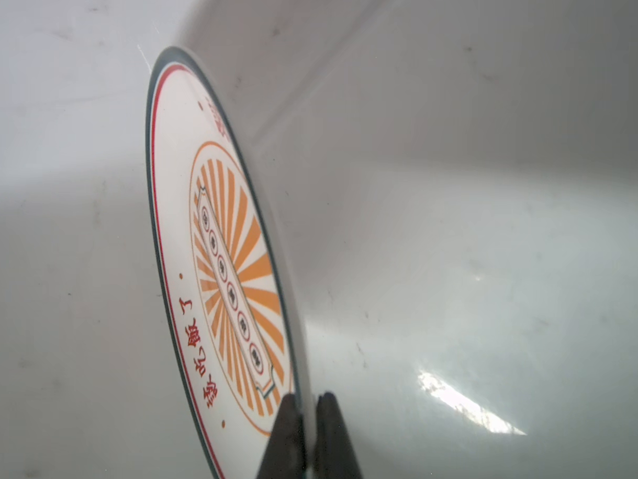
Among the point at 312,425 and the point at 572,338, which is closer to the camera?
the point at 312,425

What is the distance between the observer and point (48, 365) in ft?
0.611

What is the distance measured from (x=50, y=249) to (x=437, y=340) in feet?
0.680

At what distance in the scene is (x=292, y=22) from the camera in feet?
0.491

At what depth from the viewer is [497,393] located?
0.454 ft

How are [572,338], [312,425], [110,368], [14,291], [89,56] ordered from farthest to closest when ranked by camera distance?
[110,368], [14,291], [89,56], [572,338], [312,425]

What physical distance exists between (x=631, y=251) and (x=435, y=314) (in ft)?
0.212

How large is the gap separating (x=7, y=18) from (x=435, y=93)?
0.492 feet

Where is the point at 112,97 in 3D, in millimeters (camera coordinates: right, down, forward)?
(-103, -67, 168)

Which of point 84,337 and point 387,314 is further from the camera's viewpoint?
point 84,337

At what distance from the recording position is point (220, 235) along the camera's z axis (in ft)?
0.494

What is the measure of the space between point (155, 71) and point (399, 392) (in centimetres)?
17.8

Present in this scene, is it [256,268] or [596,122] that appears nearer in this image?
[596,122]

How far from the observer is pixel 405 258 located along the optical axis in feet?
0.481

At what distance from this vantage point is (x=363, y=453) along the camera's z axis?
0.198 metres

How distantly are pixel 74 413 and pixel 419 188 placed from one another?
0.204m

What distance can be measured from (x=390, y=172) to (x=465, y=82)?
0.040 metres

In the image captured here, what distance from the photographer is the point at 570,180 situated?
0.107 metres

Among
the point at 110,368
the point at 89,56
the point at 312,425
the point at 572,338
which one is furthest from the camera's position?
the point at 110,368

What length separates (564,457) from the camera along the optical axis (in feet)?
0.426

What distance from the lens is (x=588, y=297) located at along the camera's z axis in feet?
0.367

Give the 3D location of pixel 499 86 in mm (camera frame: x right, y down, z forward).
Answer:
(58, -46, 112)

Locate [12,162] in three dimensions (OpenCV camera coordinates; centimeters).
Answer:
(-16.3, -3.9, 18.0)
